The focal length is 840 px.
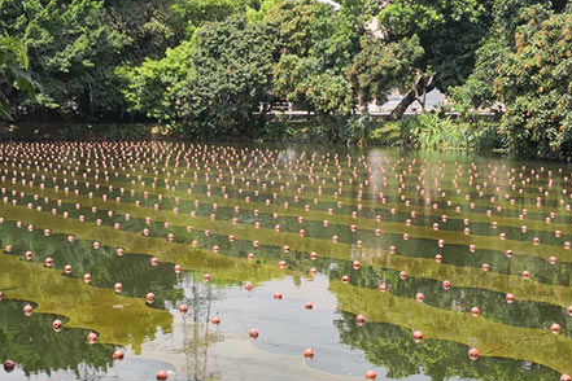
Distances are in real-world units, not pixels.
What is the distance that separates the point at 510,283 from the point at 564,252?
2339 mm

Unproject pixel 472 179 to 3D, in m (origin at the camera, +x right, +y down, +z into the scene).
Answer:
(4.76, -0.28, 21.56)

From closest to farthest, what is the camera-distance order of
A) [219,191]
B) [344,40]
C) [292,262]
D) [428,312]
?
[428,312], [292,262], [219,191], [344,40]

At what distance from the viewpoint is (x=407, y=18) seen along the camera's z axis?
3380cm

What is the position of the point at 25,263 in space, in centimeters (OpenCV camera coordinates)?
(-347, 98, 1114)

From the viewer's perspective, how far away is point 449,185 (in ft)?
65.9

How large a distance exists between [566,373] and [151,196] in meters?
12.4

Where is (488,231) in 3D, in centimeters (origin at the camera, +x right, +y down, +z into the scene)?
(330, 67, 1380)

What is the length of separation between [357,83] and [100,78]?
12191 mm

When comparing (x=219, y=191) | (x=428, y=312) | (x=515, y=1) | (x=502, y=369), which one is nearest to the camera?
(x=502, y=369)

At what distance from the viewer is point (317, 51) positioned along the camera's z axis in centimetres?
3727

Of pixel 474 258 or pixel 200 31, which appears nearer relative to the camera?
pixel 474 258

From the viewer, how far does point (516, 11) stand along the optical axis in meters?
30.6

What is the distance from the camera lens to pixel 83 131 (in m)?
42.1

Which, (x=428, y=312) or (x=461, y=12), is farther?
(x=461, y=12)

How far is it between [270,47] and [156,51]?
715 cm

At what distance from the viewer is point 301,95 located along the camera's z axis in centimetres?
3687

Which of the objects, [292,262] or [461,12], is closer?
[292,262]

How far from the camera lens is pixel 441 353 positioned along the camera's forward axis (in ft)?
25.0

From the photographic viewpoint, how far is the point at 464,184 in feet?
66.8

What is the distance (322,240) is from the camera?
13.1 metres

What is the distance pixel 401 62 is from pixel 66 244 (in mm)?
23350

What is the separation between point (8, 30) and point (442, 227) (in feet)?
87.0
